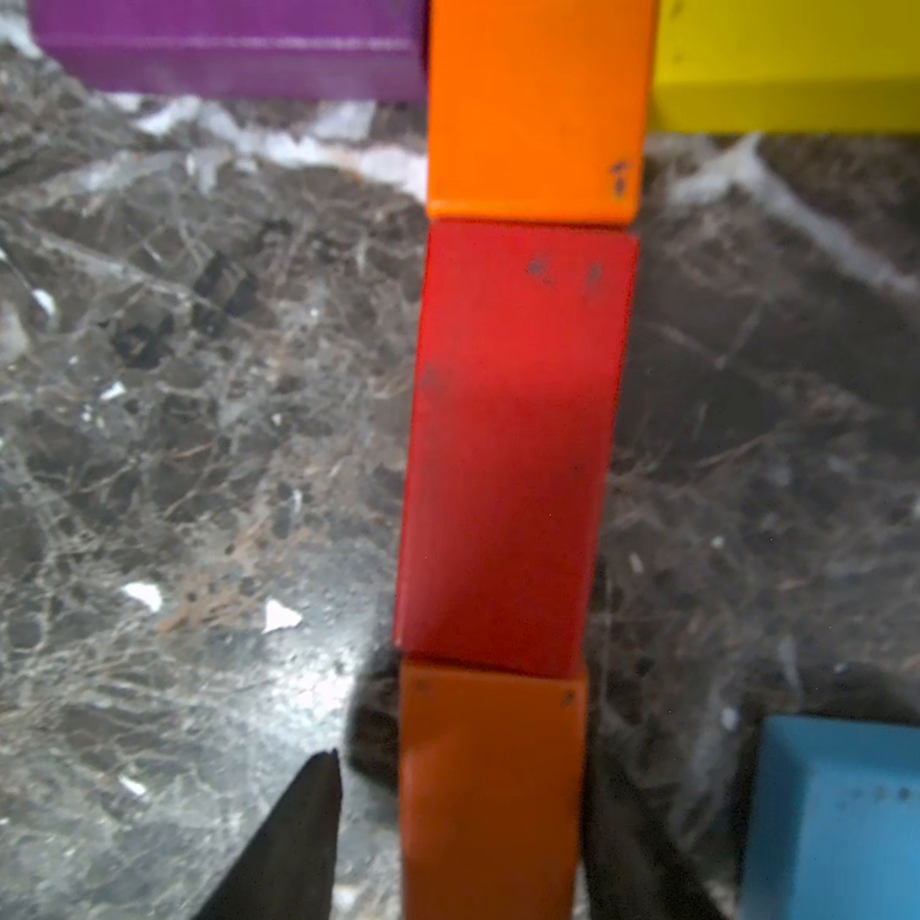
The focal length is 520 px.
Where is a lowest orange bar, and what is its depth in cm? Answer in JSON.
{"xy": [487, 858], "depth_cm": 8.3}
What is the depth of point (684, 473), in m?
0.087
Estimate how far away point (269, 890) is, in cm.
6.4
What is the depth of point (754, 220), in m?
0.080
